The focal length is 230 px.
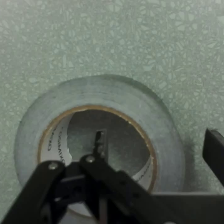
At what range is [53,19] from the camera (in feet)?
0.621

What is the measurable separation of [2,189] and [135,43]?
0.193 m

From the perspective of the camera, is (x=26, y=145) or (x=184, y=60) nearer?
(x=26, y=145)

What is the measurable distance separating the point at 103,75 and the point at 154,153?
0.082m

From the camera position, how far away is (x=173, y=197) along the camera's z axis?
95 millimetres

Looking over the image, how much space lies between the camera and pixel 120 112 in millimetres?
141

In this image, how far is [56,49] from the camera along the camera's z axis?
19.4 cm

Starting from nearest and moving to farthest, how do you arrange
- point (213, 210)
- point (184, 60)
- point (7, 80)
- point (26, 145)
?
point (213, 210) → point (26, 145) → point (184, 60) → point (7, 80)

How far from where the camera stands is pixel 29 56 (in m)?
0.199

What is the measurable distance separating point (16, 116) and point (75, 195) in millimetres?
126

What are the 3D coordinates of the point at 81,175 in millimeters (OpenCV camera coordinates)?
(-15, 32, 115)

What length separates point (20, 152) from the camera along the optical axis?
0.159 meters

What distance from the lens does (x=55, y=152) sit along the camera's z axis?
18.3 centimetres

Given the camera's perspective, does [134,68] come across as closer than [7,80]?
Yes

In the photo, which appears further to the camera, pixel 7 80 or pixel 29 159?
pixel 7 80

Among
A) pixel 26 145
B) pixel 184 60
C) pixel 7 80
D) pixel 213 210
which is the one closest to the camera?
pixel 213 210

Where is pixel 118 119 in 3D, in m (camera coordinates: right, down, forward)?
(0.005, 0.007, 0.196)

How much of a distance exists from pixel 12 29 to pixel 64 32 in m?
0.047

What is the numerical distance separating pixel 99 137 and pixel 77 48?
0.085 meters

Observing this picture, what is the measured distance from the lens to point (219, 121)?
0.605 feet

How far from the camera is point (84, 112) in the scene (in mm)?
200

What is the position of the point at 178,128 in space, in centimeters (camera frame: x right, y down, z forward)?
(5.6, 1.4, 19.1)

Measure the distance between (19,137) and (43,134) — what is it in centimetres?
1.8
